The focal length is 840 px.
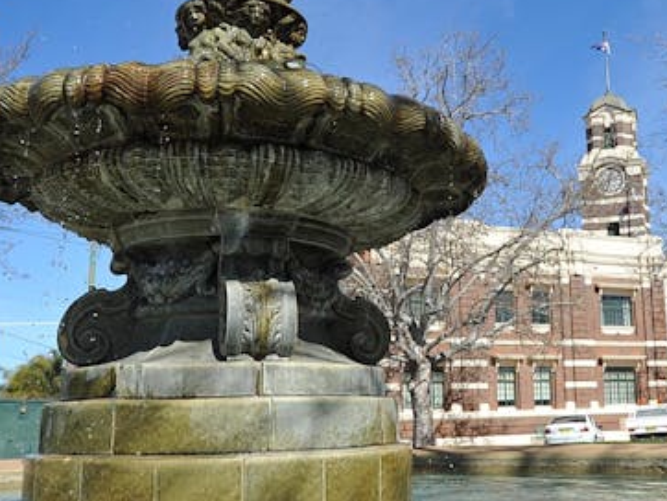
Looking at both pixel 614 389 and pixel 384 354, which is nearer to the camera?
pixel 384 354

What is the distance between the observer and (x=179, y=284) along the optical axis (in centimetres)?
488

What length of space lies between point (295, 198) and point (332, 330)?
1.01m

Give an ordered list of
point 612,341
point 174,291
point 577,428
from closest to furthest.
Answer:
point 174,291 → point 577,428 → point 612,341

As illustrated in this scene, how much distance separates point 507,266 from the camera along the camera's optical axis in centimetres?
2340

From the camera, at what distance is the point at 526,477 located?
28.2ft

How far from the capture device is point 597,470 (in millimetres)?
8630

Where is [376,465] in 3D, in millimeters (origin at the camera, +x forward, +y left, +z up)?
(4413, -228, -1096)

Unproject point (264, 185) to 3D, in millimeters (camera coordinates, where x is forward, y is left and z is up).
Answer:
(4487, 363, 352)

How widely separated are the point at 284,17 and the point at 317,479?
3108mm

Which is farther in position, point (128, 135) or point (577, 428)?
point (577, 428)

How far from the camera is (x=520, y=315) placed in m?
28.7

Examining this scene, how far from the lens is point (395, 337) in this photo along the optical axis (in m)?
22.7

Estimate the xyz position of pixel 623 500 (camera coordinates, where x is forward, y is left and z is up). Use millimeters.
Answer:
(6066, -2079, -1776)

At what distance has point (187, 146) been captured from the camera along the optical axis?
4.36 meters

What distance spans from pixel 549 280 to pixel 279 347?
32779 millimetres

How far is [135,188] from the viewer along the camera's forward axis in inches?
182

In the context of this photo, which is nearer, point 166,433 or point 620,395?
point 166,433

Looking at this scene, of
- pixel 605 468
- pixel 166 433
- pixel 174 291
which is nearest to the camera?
pixel 166 433

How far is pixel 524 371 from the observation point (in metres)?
35.3

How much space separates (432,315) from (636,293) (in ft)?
65.2

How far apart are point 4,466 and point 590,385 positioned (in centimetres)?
3195

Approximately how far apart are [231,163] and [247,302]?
2.38ft
